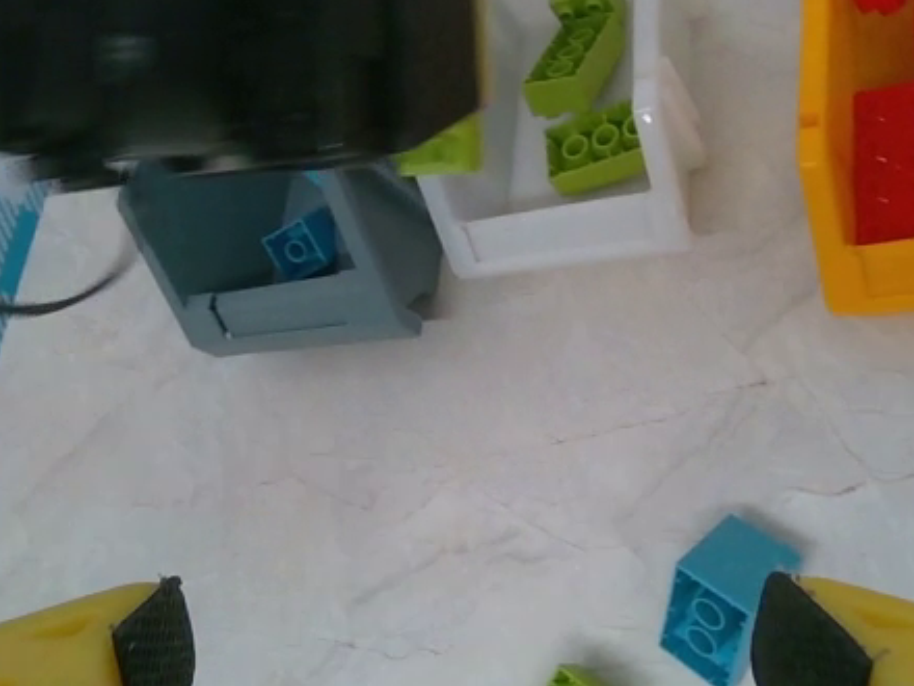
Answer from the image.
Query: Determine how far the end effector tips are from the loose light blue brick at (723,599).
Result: Approximately 225 millimeters
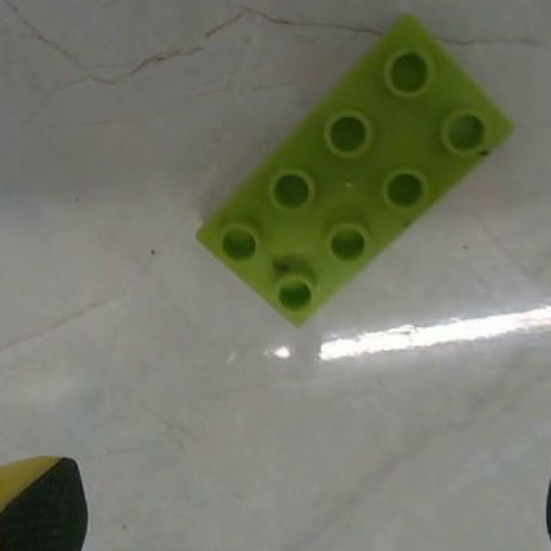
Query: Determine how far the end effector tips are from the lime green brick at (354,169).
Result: Approximately 62 millimeters
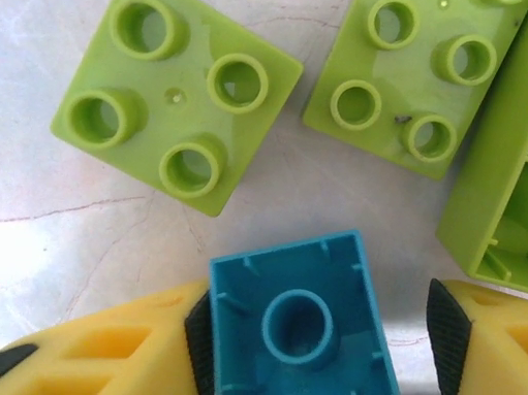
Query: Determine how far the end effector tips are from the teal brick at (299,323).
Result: Approximately 8 millimeters
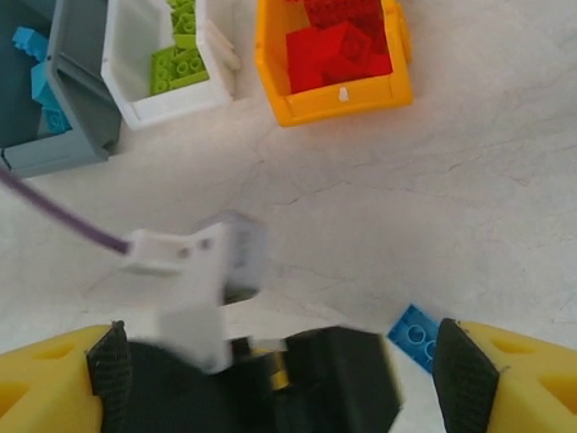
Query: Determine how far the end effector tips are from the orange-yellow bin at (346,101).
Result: Approximately 351 millimeters
